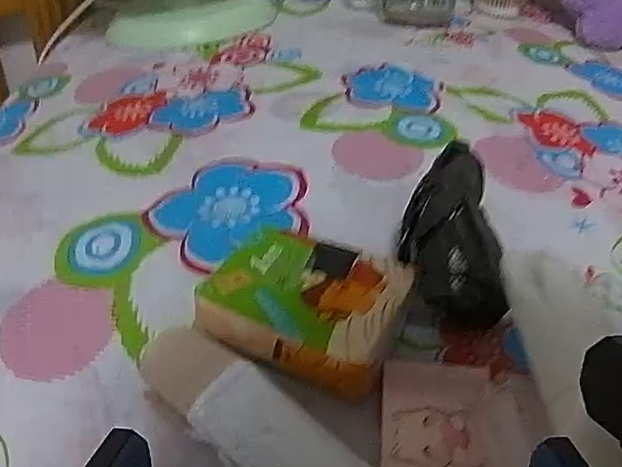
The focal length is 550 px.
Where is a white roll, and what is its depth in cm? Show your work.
Location: (277, 442)
Edge pixels: (219, 459), (281, 390)
Apparent size = sqrt((281 - 219)^2 + (459 - 390)^2) = 93 px
Physical size: about 3.1 cm
Distance from the camera = focal length * physical size / apparent size = 550 * 3.1 / 93 = 18.3 cm
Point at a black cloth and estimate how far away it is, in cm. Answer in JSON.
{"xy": [452, 236], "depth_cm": 19.7}
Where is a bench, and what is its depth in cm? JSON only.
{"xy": [242, 128], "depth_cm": 34.0}
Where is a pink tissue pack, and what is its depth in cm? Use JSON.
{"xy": [438, 442], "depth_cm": 17.4}
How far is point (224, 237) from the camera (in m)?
0.260
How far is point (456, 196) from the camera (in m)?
0.204
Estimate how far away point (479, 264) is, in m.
0.196
